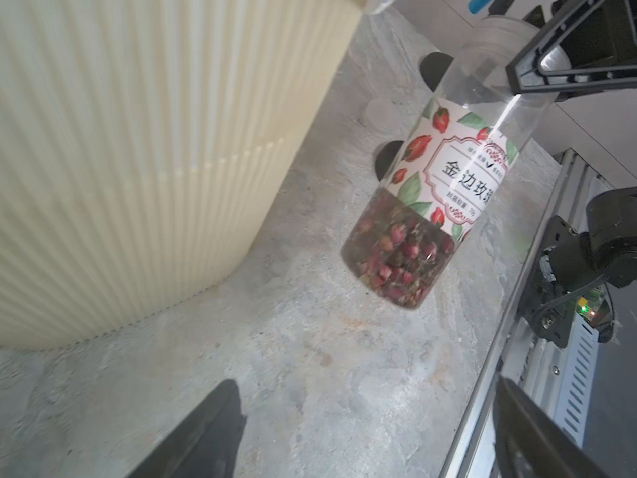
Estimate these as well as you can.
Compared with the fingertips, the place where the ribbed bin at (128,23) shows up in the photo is higher.
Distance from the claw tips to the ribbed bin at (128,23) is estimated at 10.3 cm.
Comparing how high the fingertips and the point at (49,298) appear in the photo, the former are lower.
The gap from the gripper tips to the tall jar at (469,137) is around 14.4 cm.
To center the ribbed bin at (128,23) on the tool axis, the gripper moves 5.3 cm to the left and 8.6 cm up.
